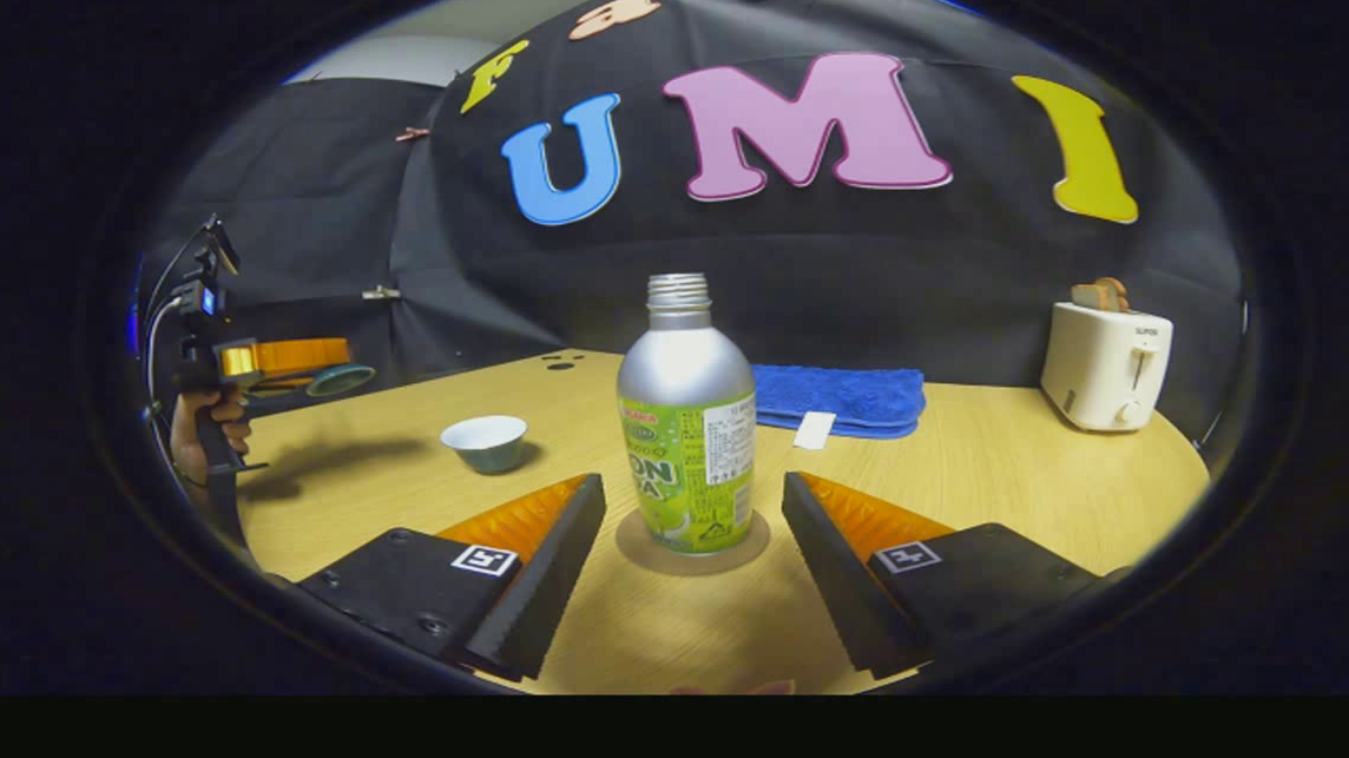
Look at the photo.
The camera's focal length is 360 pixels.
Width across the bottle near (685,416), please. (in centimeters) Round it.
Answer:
6 cm
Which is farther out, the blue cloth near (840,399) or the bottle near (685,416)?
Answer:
The blue cloth
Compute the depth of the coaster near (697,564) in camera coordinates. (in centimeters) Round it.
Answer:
18 cm
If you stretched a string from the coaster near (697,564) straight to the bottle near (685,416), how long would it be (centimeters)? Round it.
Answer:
11 cm
